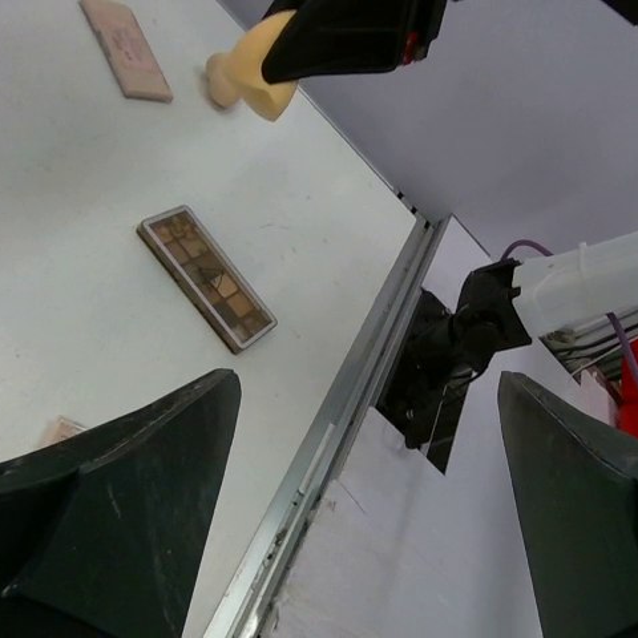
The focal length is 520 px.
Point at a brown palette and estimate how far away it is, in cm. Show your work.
Location: (205, 277)
Opposite edges: (159, 214), (256, 339)
Size in the image = √((256 − 159)² + (339 − 214)²) = 158 px
Actual size ≈ 12.9 cm
Depth = focal length × actual size ÷ size in the image = 520 × 12.9 ÷ 158 = 42.5 cm
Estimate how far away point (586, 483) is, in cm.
8.4
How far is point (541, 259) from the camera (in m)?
0.49
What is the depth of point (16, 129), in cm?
37.9
